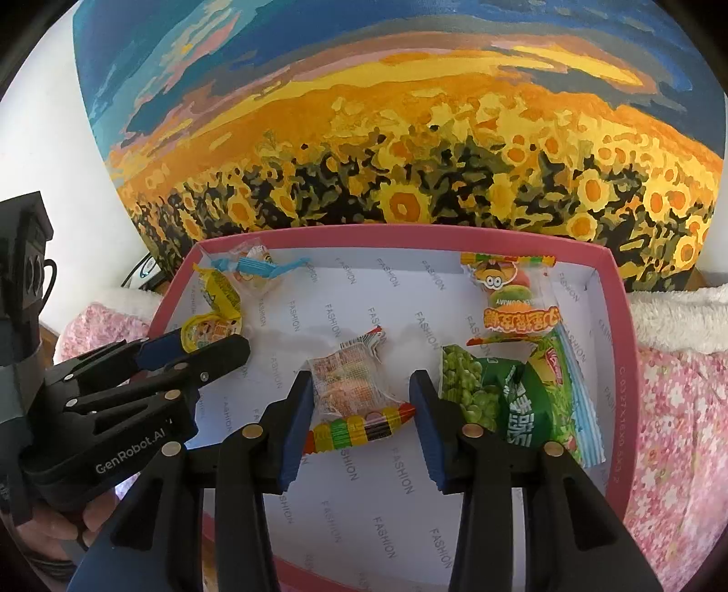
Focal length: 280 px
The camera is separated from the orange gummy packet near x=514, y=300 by 111 mm.
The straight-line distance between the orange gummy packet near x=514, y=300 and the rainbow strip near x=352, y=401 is 83 mm.
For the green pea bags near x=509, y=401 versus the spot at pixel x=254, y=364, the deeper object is the spot at pixel x=254, y=364.
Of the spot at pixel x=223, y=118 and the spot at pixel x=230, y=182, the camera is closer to the spot at pixel x=223, y=118.
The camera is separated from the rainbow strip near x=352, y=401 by 116 mm.
